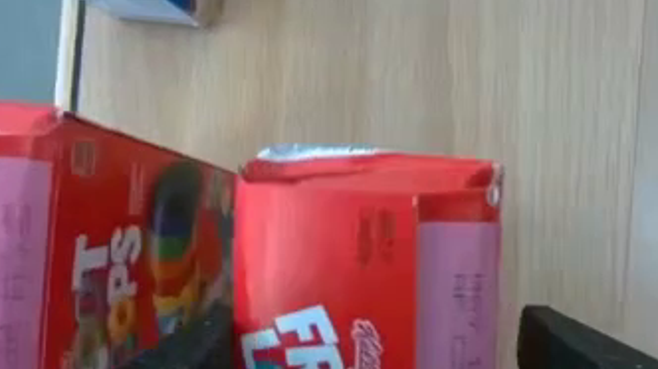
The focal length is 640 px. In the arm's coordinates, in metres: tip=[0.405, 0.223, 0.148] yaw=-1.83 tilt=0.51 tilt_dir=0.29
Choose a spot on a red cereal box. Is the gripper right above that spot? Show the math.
Red cereal box: at (367, 233)
Where the gripper would land: (382, 332)
Offset right in the image ≈ 0.003 m
Offset up in the image ≈ 0.016 m
Image right, in the arm's axes = (cos(yaw), sin(yaw)) = (cos(-1.83), sin(-1.83)) = (-0.256, -0.967)
Image up, in the arm's axes = (-sin(yaw), cos(yaw)) = (0.967, -0.256)
Move = offset right × image right + offset up × image up = 0.003 × (-0.256, -0.967) + 0.016 × (0.967, -0.256) = (0.015, -0.007) m
Goal = tip + move = (0.405, 0.223) + (0.015, -0.007) = (0.420, 0.216) m
Length of the move = √(0.015² + (-0.007)²) = 0.017 m
Lined up (within 0.02 m)? 0.017 < 0.02, so yes
